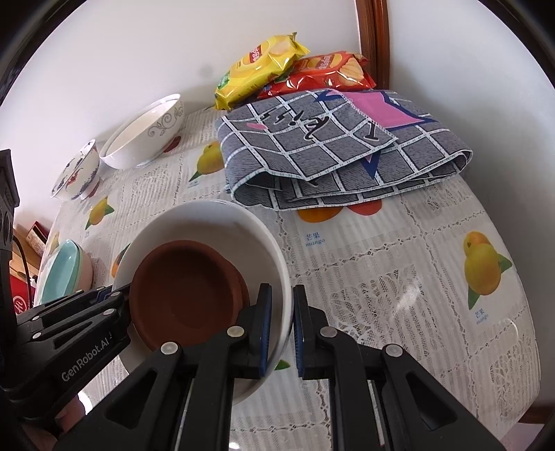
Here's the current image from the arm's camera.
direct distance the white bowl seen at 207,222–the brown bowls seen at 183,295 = 5.0 cm.
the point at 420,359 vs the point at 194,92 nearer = The point at 420,359.
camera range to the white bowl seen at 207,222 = 13.3 cm.
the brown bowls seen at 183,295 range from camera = 12.0 cm.
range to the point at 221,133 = 21.7 cm.
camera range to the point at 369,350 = 7.0 cm.
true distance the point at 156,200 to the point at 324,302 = 25.0 cm.
